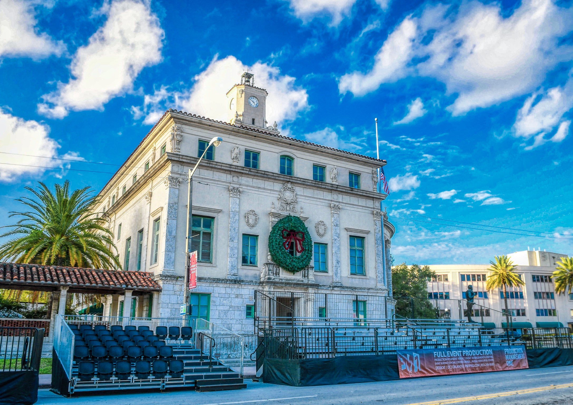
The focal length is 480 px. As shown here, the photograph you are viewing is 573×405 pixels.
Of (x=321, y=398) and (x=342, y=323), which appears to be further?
(x=342, y=323)

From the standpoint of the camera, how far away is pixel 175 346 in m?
18.3

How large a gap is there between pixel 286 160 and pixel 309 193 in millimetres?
2449

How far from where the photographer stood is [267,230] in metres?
27.5

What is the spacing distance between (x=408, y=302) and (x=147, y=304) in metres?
40.1

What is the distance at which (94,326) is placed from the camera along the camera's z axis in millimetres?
18719

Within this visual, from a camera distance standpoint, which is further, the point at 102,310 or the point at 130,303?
the point at 102,310

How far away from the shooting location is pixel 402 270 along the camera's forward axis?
65625 mm

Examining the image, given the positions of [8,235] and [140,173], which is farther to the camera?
[140,173]

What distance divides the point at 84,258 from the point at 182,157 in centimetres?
871

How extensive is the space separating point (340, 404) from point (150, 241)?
701 inches

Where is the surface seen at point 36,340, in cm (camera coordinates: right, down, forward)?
(-649, 358, 1245)

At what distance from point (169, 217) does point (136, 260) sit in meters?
6.14

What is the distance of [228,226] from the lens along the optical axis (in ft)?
86.0

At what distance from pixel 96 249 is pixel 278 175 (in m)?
12.0

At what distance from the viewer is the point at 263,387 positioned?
1602 cm

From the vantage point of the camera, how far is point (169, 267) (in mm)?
24109

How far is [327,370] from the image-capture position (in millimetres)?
17047

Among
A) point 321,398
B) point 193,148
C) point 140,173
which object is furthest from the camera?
point 140,173

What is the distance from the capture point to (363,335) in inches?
947

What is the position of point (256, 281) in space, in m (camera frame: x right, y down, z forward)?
(-1.63, 4.31, 26.14)

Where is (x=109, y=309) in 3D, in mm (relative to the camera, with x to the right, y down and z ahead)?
(-12133, 7316, 32781)

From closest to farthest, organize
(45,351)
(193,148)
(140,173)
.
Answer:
1. (45,351)
2. (193,148)
3. (140,173)
